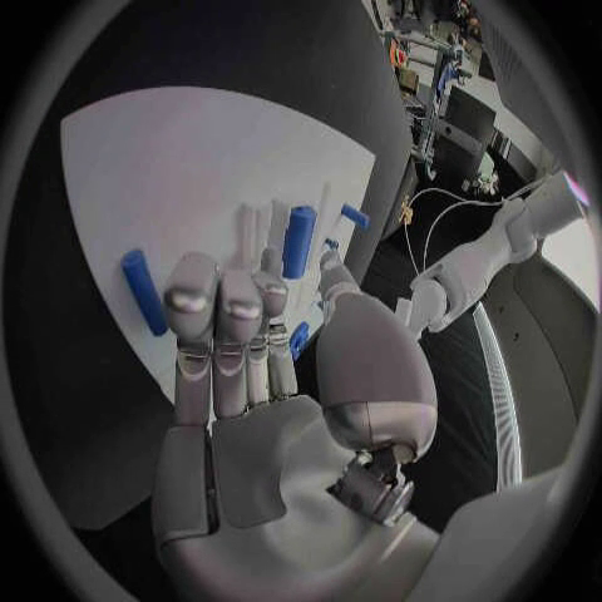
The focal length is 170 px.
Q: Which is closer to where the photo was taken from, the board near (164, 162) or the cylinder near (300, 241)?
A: the board
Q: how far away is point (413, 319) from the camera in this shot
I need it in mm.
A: around 293 mm
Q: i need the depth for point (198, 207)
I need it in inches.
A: around 3.6 in
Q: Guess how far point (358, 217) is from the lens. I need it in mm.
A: around 216 mm
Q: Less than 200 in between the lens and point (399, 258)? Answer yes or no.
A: yes
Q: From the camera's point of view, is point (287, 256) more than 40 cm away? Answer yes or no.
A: no
